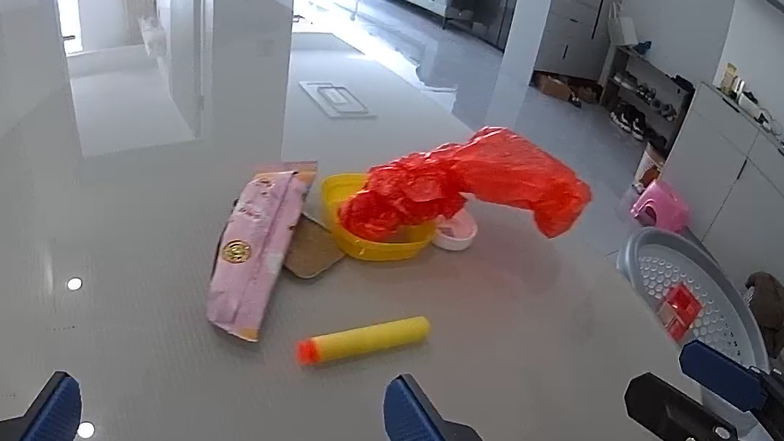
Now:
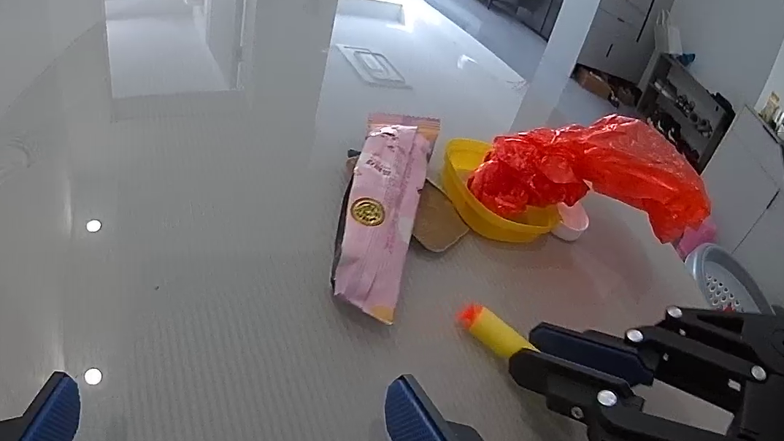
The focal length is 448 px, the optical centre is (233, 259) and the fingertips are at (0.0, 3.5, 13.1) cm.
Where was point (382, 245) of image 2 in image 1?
[246, 278]
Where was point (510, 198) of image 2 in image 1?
[380, 221]
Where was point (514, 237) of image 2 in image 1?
[390, 256]
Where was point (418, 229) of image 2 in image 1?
[290, 260]
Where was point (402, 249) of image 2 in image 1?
[269, 279]
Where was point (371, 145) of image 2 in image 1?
[247, 194]
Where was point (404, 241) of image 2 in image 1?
[272, 272]
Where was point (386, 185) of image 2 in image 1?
[254, 227]
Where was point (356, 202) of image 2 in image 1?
[226, 245]
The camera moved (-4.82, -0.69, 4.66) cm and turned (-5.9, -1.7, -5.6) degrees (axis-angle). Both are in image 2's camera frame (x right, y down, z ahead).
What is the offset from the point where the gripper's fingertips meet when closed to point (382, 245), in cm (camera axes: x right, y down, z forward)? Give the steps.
Match in image 1: (246, 278)
Lens distortion: small
With the camera's turn undone = (246, 278) rotated by (5.9, 1.7, 5.6) degrees = (260, 234)
Shift in x = 260 - 382 = -122 px
Pixels from centre = 260 - 233 = 27 px
Depth = (focal length * move right - pixels from centre * move ahead) / shift = (448 * (-4.82) - 27 * 4.66) / (-122) = (-2159.36 - 125.82) / (-122) = -2285.18 / (-122) = 18.7 cm
Right of the camera ~ 6.5 cm
Down from the camera ~ -0.6 cm
Offset = (right, down, depth) - fingertips = (6.5, -0.6, 18.7) - (0.0, 3.5, 13.1) = (6.5, -4.1, 5.6) cm
Between the fingers? no
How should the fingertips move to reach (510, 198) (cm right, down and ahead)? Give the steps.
Match in image 1: (380, 221)
Lens distortion: too large to triangulate
Depth ~ 20.0 cm
Right of the camera ~ 14.4 cm
Down from the camera ~ -3.2 cm
Offset = (right, down, depth) - fingertips = (14.4, -3.2, 20.0) - (0.0, 3.5, 13.1) = (14.4, -6.7, 6.9) cm
Between the fingers? no
